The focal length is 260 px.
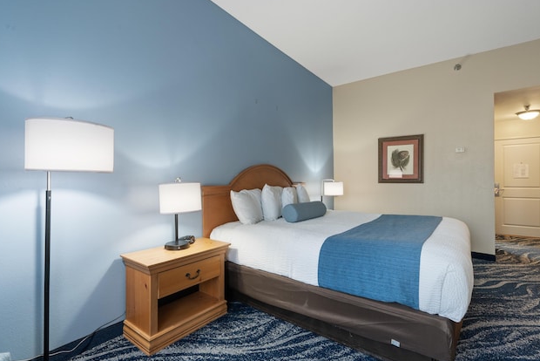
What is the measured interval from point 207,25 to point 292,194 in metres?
2.03

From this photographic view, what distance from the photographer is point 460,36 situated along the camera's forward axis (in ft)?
11.1

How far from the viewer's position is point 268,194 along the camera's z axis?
9.67ft

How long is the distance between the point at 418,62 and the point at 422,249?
12.1ft

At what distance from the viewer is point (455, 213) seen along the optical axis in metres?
4.04

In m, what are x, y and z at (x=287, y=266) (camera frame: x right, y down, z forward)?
(0.14, 0.66, 2.03)

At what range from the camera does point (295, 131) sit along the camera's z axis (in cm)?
411

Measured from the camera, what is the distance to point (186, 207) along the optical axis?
6.70 feet

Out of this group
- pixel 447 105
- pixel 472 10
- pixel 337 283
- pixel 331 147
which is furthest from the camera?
pixel 331 147

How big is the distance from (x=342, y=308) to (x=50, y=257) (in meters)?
1.92

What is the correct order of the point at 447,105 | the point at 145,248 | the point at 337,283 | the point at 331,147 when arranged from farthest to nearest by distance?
the point at 331,147
the point at 447,105
the point at 145,248
the point at 337,283

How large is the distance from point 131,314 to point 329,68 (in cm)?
423

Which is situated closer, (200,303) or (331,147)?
(200,303)

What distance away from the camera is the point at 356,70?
4.42m

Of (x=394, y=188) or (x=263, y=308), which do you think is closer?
(x=263, y=308)

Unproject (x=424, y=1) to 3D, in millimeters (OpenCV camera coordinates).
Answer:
(1593, -1846, 2710)

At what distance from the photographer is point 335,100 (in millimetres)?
5176

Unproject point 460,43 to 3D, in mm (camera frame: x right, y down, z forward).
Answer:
(2560, -1846, 3546)

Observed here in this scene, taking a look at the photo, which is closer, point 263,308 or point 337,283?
point 337,283

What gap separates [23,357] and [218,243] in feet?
4.37

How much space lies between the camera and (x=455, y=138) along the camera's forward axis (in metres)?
4.02

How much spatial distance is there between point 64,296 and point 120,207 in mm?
646

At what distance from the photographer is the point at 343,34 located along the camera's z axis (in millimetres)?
3320
